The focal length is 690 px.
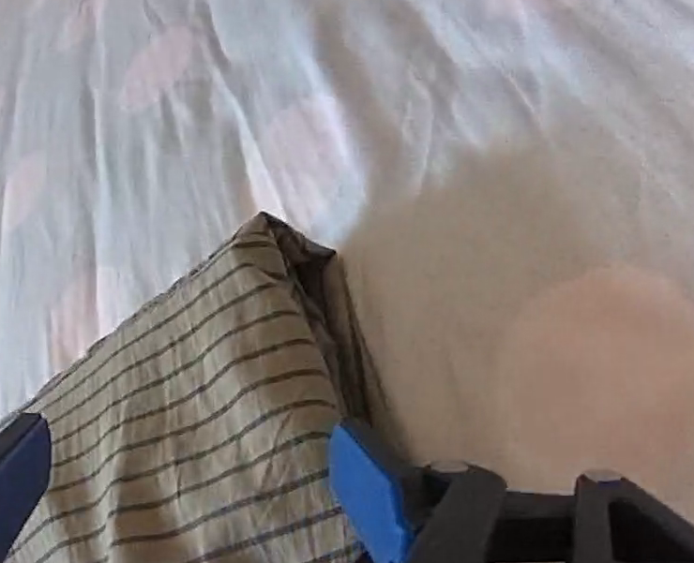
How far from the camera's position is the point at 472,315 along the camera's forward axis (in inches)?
9.20

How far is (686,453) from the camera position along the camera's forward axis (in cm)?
17.4

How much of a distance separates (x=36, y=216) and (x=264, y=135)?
0.221m

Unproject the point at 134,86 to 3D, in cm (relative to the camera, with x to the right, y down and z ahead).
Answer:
(-14.3, -13.5, 45.7)

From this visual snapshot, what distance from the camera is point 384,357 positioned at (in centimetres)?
24.7

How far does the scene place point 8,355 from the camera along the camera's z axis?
41.6 cm

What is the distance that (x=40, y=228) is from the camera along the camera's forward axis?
46.1cm

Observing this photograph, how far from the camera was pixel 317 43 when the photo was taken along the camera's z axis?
351mm

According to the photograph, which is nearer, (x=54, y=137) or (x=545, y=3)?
(x=545, y=3)

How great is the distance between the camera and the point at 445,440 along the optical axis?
0.219 meters

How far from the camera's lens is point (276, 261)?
24.5 cm

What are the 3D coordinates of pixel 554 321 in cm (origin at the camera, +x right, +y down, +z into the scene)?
(6.5, 1.2, 21.4)

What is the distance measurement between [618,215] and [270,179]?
172 mm

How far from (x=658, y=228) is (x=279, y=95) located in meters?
0.214

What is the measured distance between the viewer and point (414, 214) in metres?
0.267

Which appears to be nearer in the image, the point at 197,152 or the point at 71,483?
the point at 71,483

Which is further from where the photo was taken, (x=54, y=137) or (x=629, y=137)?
(x=54, y=137)

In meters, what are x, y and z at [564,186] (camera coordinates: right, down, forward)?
(0.075, -0.031, 0.232)

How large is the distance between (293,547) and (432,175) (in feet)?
0.482

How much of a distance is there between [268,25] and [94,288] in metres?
0.184

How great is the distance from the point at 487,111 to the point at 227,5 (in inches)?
9.47

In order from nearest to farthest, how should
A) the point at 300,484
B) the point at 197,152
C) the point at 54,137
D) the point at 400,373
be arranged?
1. the point at 300,484
2. the point at 400,373
3. the point at 197,152
4. the point at 54,137

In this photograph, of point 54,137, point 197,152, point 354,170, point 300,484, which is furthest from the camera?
point 54,137
